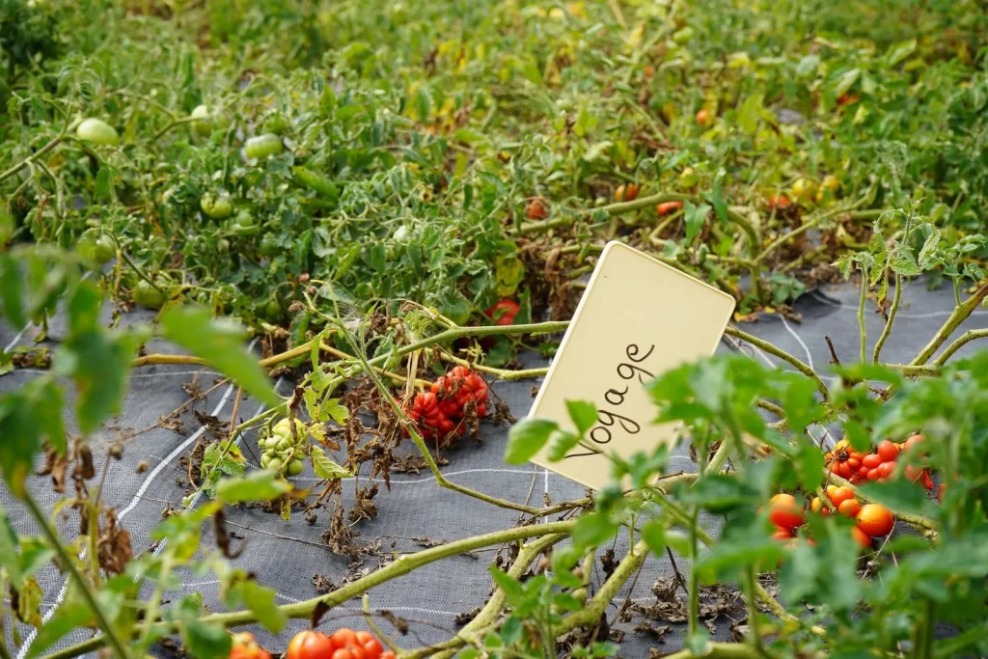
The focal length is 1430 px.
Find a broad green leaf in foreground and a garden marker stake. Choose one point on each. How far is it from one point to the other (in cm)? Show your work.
Broad green leaf in foreground: pixel (218, 347), depth ≈ 73.6 cm
Garden marker stake: pixel (625, 356), depth ≈ 113.7 cm
Difference in the image plane ≈ 24.7 cm
Depth difference = 113.7 − 73.6 = 40.1 cm
Total distance = √(difference in the image plane² + depth difference²) = √(24.7² + 40.1²) = 47.1 cm
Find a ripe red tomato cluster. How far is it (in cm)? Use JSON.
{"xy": [838, 503], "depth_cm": 115.8}
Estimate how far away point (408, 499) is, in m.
1.274
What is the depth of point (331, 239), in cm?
145.8
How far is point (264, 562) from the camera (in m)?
1.177
